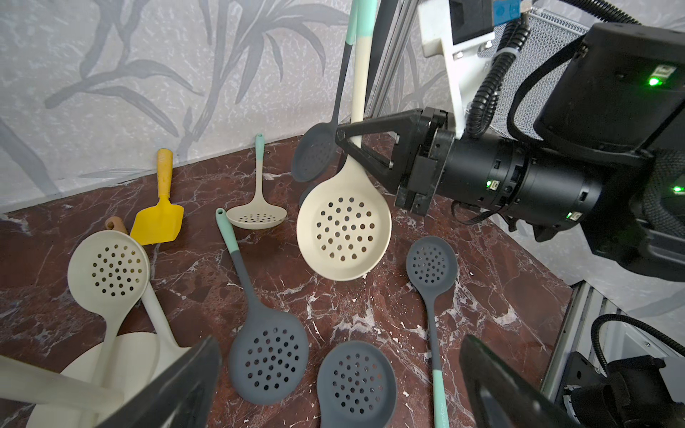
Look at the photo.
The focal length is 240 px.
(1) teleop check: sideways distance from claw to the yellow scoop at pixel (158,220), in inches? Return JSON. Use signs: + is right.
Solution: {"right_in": -11.9}
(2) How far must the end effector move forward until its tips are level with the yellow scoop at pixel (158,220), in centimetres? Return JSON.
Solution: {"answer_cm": 28.8}
